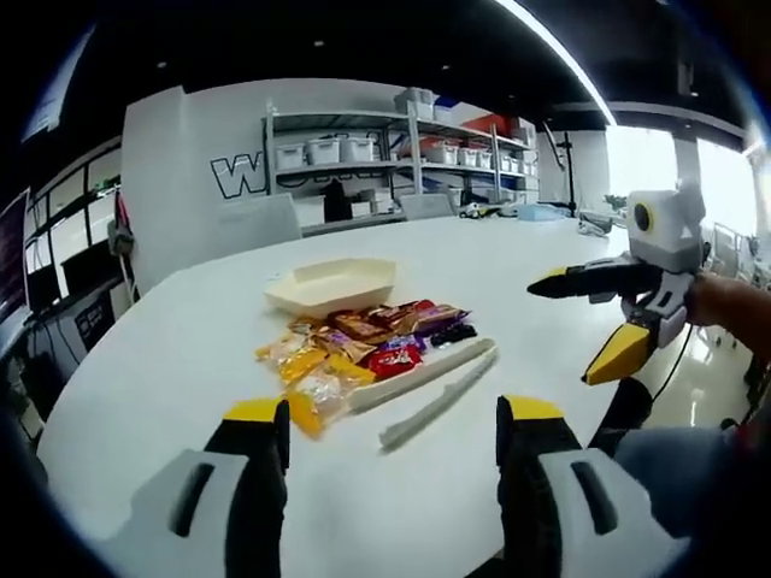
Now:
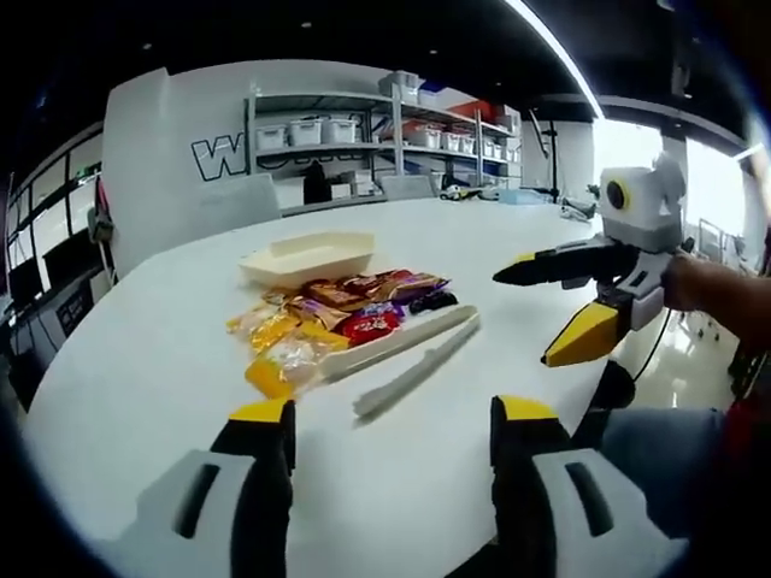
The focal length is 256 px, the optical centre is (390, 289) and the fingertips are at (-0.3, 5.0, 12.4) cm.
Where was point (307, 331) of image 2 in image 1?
[335, 365]
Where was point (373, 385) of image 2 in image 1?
[398, 419]
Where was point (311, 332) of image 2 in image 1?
[338, 366]
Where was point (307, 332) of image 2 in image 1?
[335, 366]
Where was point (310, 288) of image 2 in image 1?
[335, 319]
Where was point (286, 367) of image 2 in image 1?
[316, 401]
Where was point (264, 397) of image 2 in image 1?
[296, 426]
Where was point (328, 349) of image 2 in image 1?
[355, 384]
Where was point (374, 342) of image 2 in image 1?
[398, 377]
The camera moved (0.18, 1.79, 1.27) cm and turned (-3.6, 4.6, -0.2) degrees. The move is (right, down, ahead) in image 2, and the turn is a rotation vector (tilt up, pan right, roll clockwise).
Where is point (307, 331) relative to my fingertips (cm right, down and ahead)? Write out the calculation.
In image 1: (335, 365)
Lens distortion: too large to triangulate
Estimated depth ≈ 19.6 cm
Right of the camera ≈ -6.7 cm
Down from the camera ≈ 3.4 cm
Offset = (right, down, depth) - fingertips = (-6.7, 3.4, 19.6) - (-0.3, 5.0, 12.4) = (-6.4, -1.6, 7.2) cm
Between the fingers? no
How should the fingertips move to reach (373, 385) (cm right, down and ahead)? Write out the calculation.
In image 1: (398, 419)
Lens distortion: too large to triangulate
Estimated depth ≈ 15.9 cm
Right of the camera ≈ -1.1 cm
Down from the camera ≈ 6.3 cm
Offset = (right, down, depth) - fingertips = (-1.1, 6.3, 15.9) - (-0.3, 5.0, 12.4) = (-0.8, 1.3, 3.5) cm
Between the fingers? no
